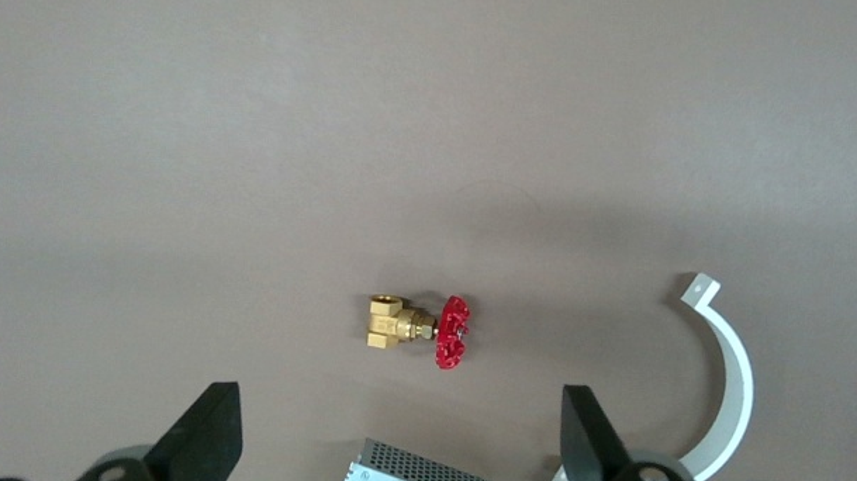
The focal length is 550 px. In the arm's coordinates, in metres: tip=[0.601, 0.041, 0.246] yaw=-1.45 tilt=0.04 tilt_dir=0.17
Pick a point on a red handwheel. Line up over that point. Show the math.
Red handwheel: pixel (452, 334)
Where the gripper would land: (423, 273)
Error right in the image ≈ 0.021 m
Error up in the image ≈ -0.035 m
Image right, in the arm's axes = (cos(yaw), sin(yaw)) = (cos(-1.45), sin(-1.45)) = (0.121, -0.993)
Image up, in the arm's axes = (-sin(yaw), cos(yaw)) = (0.993, 0.121)
Move = error right × image right + error up × image up = 0.021 × (0.121, -0.993) + (-0.035) × (0.993, 0.121) = (-0.032, -0.025) m
Goal = tip + move = (0.601, 0.041) + (-0.032, -0.025) = (0.569, 0.016) m
Length of the move = √((-0.032)² + (-0.025)²) = 0.041 m
Lined up before moving (within 0.02 m)? 0.041 ≥ 0.02, so no
